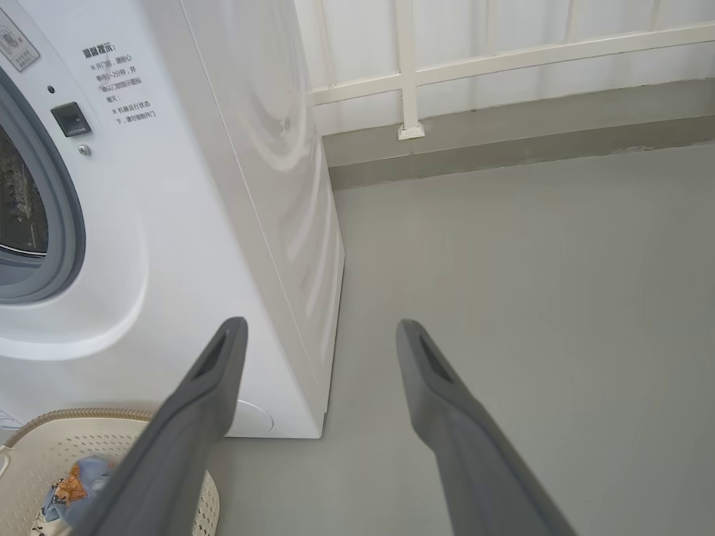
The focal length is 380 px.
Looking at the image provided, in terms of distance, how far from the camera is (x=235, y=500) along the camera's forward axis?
0.464 metres

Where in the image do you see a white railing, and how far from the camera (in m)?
(512, 61), 0.984 m

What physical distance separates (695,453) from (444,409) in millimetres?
537

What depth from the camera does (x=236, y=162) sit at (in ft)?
0.954

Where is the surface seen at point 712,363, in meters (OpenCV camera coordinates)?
(0.454, 0.122, 0.526)

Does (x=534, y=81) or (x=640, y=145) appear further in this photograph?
(x=534, y=81)

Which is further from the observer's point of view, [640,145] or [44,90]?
[640,145]

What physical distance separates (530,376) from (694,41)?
94.0 centimetres

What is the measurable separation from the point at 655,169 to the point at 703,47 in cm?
42.2

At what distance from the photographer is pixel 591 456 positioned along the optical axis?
45.9 centimetres

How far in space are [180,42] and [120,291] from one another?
0.795 ft

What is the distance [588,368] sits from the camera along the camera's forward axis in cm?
54.7

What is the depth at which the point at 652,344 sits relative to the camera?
56.0 centimetres

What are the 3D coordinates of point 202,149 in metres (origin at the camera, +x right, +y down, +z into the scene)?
(-0.104, -0.080, 0.246)

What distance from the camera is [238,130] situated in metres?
0.297

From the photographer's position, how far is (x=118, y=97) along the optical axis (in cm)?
21.9

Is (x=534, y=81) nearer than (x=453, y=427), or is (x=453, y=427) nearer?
(x=453, y=427)

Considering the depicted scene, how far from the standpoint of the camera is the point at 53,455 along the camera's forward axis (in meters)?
0.454

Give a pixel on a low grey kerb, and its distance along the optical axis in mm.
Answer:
[548,134], 967 mm
